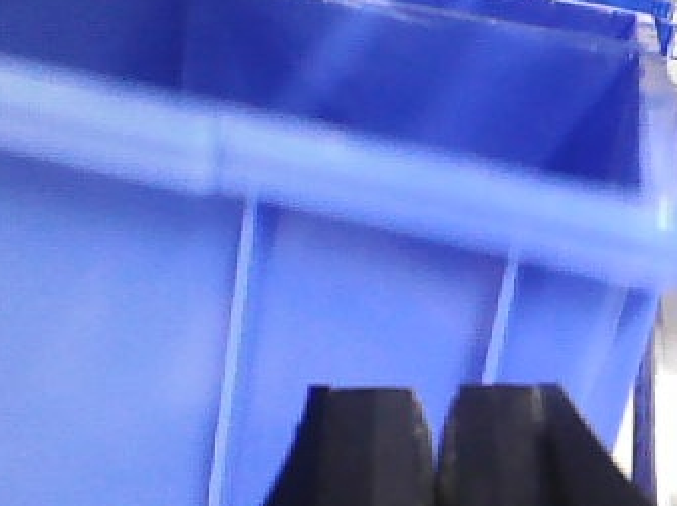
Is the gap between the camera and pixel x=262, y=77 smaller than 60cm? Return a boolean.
False
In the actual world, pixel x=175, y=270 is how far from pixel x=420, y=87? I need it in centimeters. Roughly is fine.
I get 45cm.
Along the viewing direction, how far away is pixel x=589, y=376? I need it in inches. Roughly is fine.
Roughly 10in from the viewpoint.
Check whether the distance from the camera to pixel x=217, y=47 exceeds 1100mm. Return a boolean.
False
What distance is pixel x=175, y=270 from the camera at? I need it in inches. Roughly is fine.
Depth: 11in.
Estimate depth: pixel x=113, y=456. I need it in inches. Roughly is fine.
It's roughly 12in from the lens.
